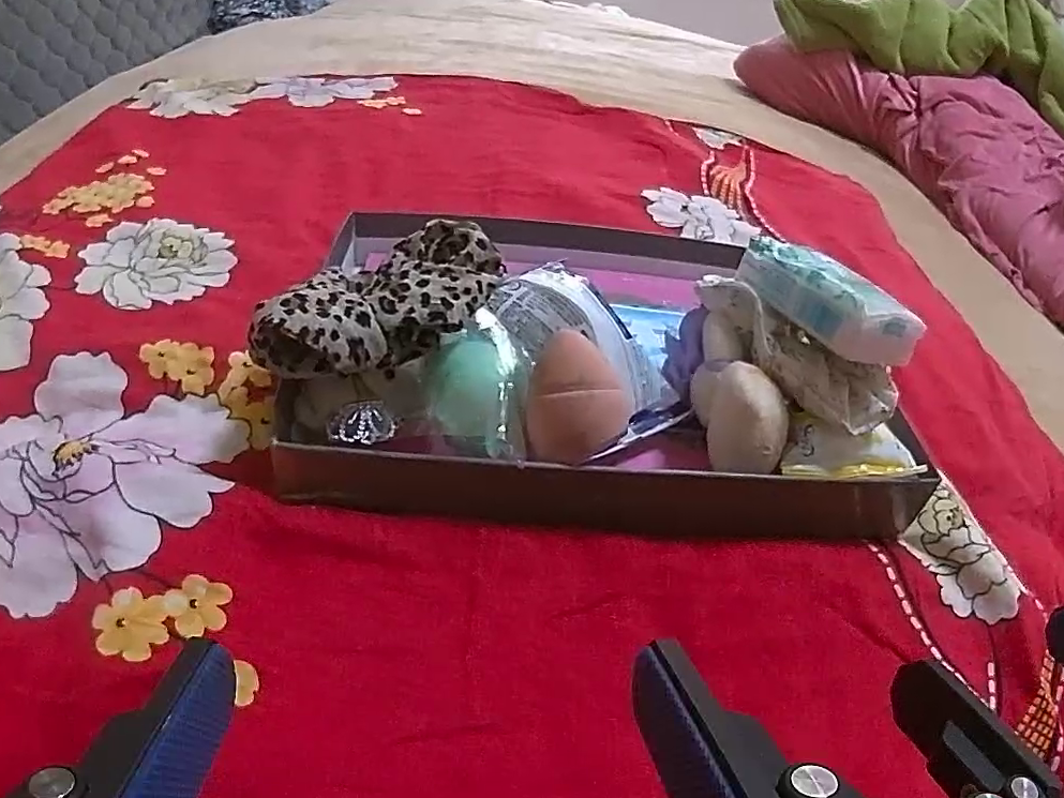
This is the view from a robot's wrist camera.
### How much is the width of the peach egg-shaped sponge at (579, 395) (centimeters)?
about 4.0 cm

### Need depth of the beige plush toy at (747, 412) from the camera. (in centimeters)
about 24.4 cm

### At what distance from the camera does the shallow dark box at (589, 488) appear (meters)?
about 0.245 m

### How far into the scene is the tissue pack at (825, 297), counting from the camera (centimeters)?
about 22.7 cm

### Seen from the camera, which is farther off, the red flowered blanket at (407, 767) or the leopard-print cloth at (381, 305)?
the leopard-print cloth

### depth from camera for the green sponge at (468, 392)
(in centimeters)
about 24.2 cm

